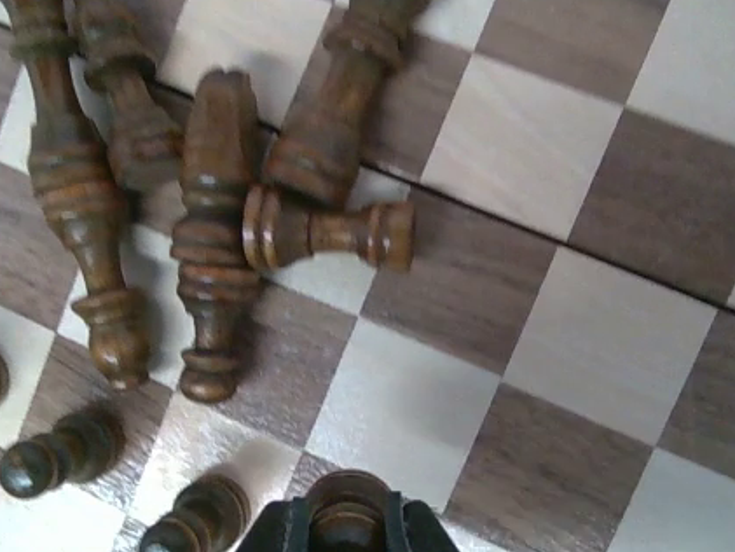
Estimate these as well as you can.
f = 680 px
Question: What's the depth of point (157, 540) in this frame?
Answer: Approx. 12 centimetres

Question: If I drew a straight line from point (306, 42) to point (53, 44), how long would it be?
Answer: Approx. 5 centimetres

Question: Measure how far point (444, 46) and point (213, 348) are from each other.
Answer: Approx. 7 centimetres

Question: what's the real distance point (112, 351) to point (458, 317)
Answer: Approx. 7 centimetres

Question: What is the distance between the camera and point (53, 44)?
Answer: Approx. 13 centimetres

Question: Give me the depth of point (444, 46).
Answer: Approx. 14 centimetres

